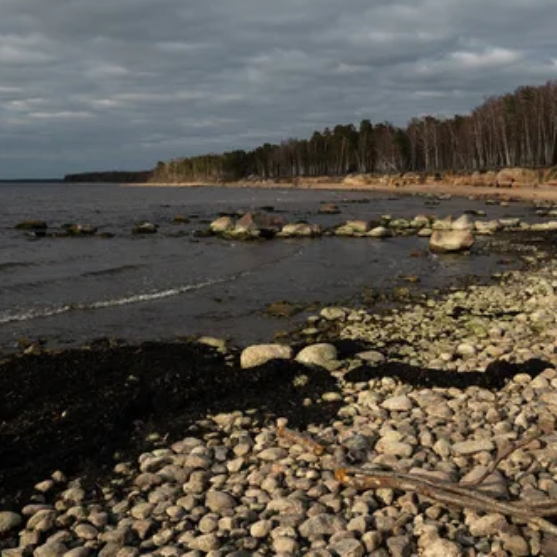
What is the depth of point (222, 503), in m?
5.543
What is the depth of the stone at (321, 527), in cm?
505.9
